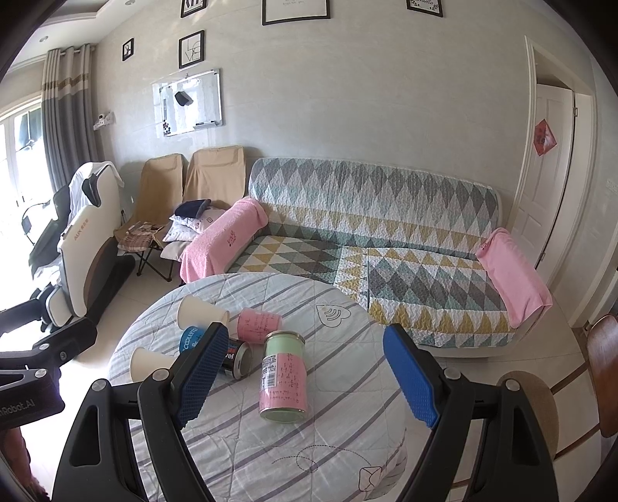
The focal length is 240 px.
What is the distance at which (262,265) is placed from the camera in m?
1.180

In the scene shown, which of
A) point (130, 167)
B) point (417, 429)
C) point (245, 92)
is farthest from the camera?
point (130, 167)

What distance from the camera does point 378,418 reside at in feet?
0.950

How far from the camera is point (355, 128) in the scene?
1.251 meters

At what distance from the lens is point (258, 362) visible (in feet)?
1.257

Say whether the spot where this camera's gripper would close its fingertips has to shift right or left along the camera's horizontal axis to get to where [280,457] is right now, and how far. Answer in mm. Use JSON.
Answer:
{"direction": "left", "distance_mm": 33}

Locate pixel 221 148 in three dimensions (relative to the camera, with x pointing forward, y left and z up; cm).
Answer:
(144.7, 58.0, 80.9)

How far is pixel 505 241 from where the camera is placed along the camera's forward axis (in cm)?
98.1

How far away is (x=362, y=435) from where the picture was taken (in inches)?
10.64

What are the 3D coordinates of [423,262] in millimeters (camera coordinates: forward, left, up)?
(1194, -649, 13)

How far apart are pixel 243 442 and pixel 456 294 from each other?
3.563 feet

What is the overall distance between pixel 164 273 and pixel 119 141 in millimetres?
1451

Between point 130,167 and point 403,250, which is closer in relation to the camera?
point 403,250

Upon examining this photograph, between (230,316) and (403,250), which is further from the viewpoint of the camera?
(403,250)

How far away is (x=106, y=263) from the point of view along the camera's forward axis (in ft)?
4.481

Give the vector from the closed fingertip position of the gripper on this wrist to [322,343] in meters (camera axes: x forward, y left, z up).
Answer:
(0.282, -0.031, -0.104)

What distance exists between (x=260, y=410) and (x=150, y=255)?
208.0cm

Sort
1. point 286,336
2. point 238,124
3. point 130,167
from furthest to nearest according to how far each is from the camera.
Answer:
point 130,167, point 238,124, point 286,336

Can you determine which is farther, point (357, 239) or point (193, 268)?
point (357, 239)

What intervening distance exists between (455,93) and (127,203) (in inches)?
118.26

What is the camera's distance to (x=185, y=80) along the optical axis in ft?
3.871

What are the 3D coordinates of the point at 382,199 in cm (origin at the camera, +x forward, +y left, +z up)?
(124.7, -43.2, 36.4)

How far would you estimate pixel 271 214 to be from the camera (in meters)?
1.403

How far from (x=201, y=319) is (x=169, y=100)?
183.3 cm

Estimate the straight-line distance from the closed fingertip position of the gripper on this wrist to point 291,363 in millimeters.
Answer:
214

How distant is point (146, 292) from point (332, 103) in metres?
1.862

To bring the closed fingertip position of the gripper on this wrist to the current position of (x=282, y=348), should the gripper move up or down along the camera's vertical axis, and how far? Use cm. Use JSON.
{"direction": "down", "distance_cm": 8.6}
